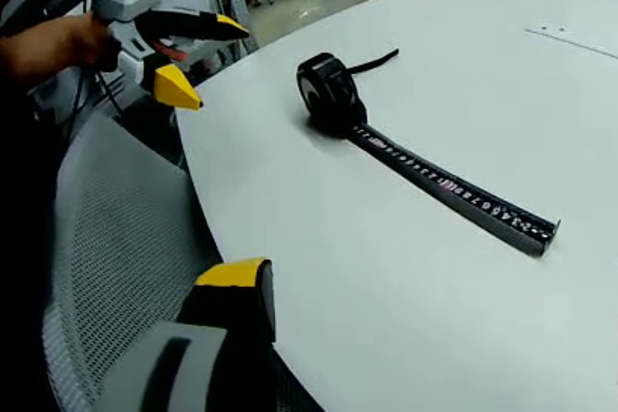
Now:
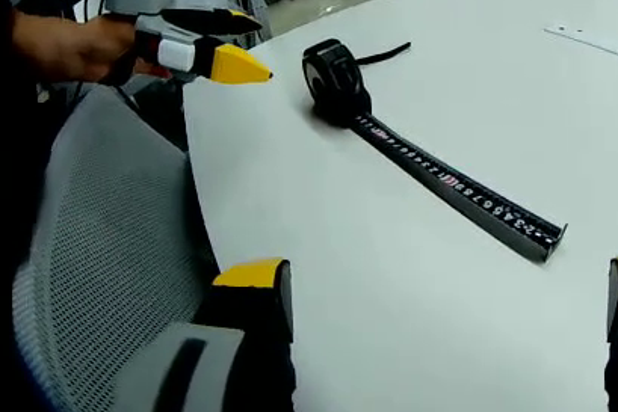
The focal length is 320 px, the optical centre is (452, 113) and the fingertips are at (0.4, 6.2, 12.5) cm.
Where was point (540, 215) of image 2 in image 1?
[534, 213]
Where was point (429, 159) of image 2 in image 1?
[428, 165]
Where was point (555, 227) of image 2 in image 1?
[549, 223]
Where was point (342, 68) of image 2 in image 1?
[337, 82]
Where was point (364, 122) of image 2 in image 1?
[361, 133]
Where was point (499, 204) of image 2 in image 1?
[496, 205]
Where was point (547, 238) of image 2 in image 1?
[543, 233]
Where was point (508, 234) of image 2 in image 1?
[506, 232]
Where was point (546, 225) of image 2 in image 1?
[541, 222]
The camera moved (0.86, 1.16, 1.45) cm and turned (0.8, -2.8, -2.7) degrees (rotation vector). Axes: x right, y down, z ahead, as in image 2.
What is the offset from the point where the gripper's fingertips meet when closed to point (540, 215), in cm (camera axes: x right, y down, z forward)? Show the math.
Match in image 1: (534, 213)
Lens distortion: small
Without the rotation = (534, 213) rotated by (-0.8, 2.8, 2.7) degrees = (546, 224)
Parallax in y = 224 - 215 = 9 px, too small to triangulate
Depth ≈ 23.9 cm
Right of the camera ≈ 7.0 cm
Down from the camera ≈ 8.1 cm
From the fingertips = (right, down, depth) - fingertips = (7.0, 8.1, 23.9) - (0.4, 6.2, 12.5) = (6.6, 1.9, 11.4) cm
Between the fingers? no
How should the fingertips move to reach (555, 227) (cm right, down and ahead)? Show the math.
Match in image 1: (549, 223)
Lens distortion: too large to triangulate
Depth ≈ 21.3 cm
Right of the camera ≈ 7.4 cm
Down from the camera ≈ 8.2 cm
From the fingertips = (right, down, depth) - fingertips = (7.4, 8.2, 21.3) - (0.4, 6.2, 12.5) = (7.0, 2.0, 8.8) cm
Between the fingers? no
